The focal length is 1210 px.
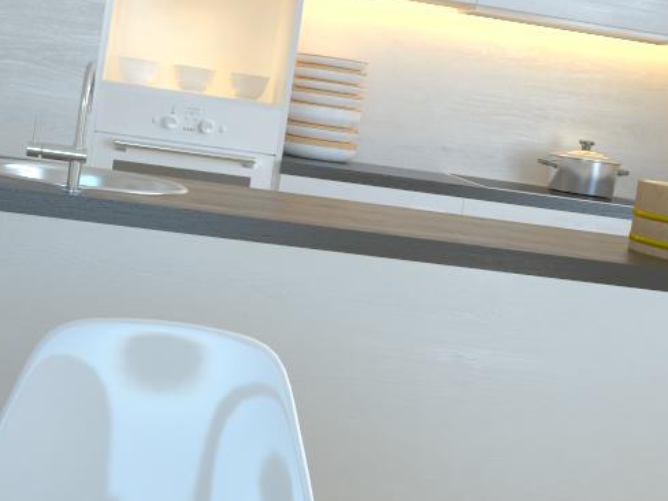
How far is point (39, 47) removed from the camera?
3630mm

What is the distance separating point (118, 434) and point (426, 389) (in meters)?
0.88

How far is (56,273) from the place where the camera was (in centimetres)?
195

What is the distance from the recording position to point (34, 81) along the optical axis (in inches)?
143

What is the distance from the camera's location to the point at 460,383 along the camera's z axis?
2.08 meters

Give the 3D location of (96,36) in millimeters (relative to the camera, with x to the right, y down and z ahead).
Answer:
(-721, -650, 3650)

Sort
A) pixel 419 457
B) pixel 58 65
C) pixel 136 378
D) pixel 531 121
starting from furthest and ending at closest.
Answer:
pixel 531 121 → pixel 58 65 → pixel 419 457 → pixel 136 378

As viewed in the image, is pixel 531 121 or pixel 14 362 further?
pixel 531 121

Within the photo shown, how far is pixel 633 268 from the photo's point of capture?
2.10m

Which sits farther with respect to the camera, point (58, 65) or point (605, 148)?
point (605, 148)

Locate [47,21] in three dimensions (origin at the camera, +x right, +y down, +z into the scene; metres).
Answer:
(-0.86, -0.69, 3.62)

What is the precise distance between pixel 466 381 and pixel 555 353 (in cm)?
16

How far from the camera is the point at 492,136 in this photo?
14.7 feet

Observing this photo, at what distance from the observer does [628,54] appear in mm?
4520

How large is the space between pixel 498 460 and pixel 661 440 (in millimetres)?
296

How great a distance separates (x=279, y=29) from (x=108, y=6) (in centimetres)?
72

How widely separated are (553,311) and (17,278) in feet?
2.93

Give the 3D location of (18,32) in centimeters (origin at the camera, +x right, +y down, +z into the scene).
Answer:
(-95, -66, 362)

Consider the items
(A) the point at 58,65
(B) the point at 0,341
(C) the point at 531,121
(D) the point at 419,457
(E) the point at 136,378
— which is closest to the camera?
(E) the point at 136,378

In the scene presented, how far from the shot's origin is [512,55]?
4452mm

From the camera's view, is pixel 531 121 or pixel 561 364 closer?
pixel 561 364

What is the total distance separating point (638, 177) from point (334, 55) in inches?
49.6

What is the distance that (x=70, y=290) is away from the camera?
1.96 meters
